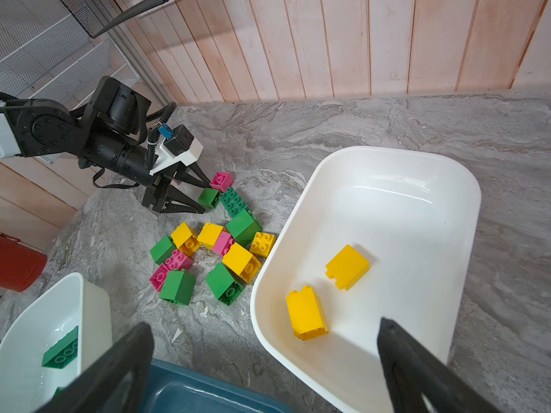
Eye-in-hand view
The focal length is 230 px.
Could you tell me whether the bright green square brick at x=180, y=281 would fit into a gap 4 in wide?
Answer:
yes
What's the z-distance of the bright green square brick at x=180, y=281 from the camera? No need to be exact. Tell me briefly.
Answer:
13 in, roughly.
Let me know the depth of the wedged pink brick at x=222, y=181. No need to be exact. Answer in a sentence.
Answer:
It's 17 in away.
